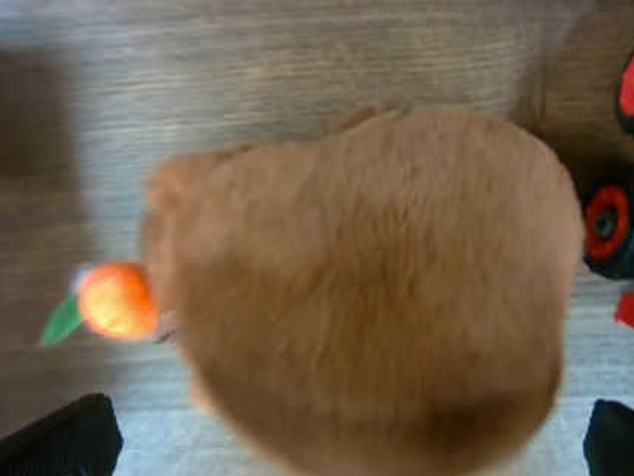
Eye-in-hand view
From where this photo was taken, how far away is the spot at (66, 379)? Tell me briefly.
The depth is 18 centimetres.
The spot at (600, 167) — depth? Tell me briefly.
The depth is 15 centimetres.
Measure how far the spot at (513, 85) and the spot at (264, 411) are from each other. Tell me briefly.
13 centimetres or so.
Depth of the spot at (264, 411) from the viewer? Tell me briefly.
It's about 9 centimetres away.
